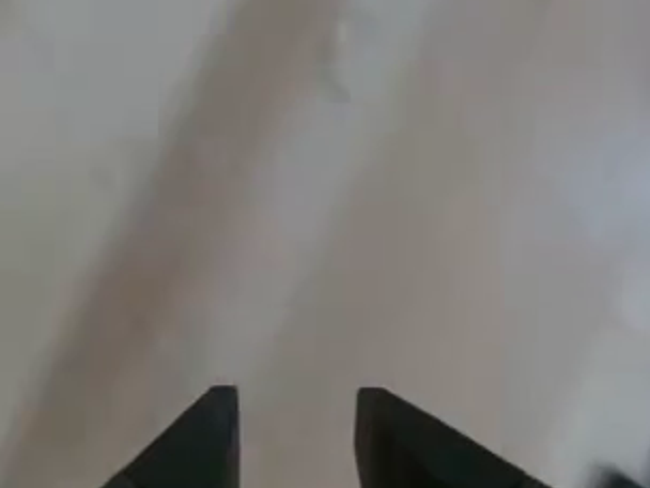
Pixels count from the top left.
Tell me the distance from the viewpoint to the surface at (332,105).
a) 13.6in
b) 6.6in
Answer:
b
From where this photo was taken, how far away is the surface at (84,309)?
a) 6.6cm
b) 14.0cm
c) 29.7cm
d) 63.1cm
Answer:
b
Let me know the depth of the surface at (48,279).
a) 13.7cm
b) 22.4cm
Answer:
a
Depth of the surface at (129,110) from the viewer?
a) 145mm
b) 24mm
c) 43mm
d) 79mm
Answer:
a
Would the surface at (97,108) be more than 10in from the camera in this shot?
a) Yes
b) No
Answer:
b
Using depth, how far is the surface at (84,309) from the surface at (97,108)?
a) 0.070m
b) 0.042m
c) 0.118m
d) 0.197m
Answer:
b
